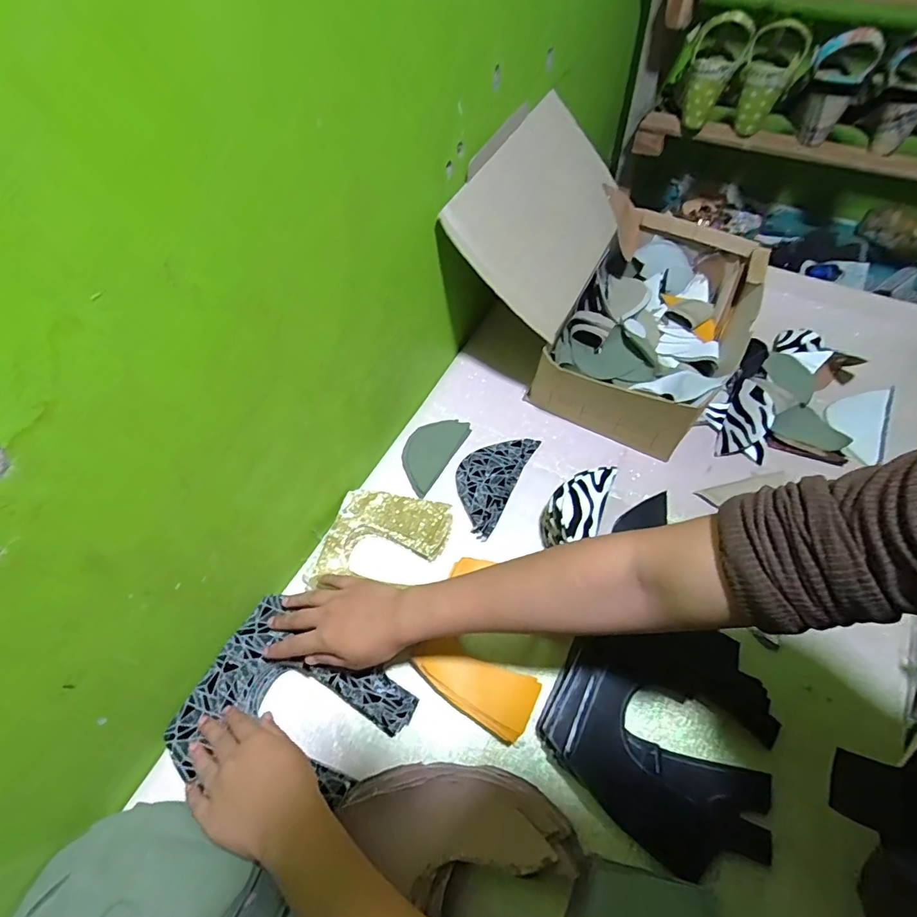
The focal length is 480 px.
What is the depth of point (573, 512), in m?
0.509
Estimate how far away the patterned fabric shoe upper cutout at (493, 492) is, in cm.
59.7
